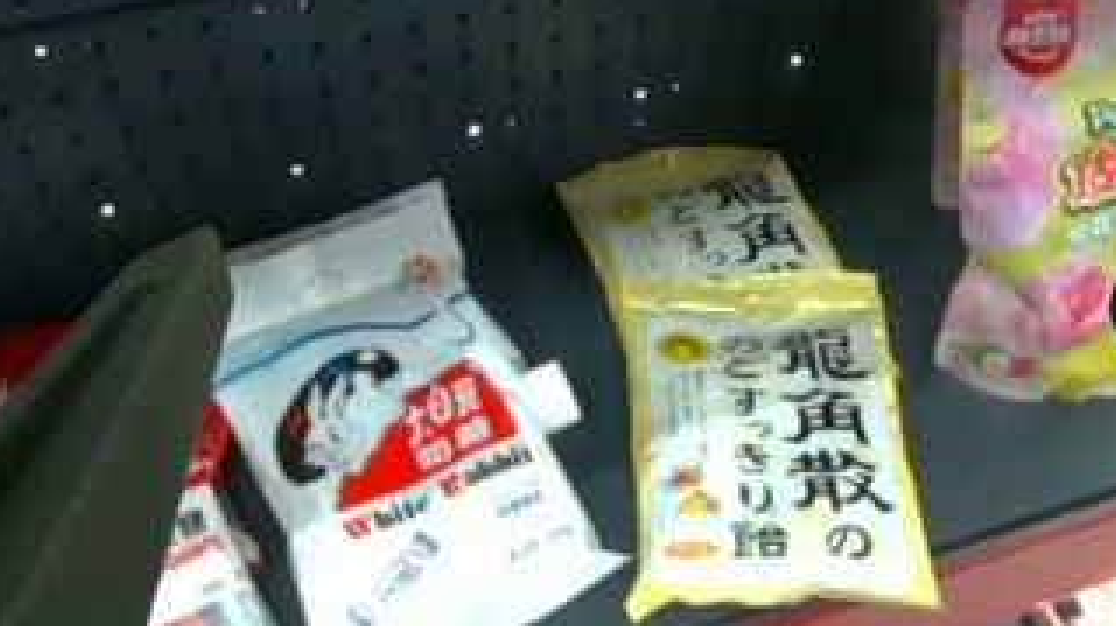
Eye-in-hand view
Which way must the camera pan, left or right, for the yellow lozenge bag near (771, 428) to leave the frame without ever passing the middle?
left
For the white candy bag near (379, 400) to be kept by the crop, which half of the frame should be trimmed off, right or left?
right
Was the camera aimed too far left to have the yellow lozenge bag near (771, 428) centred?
yes
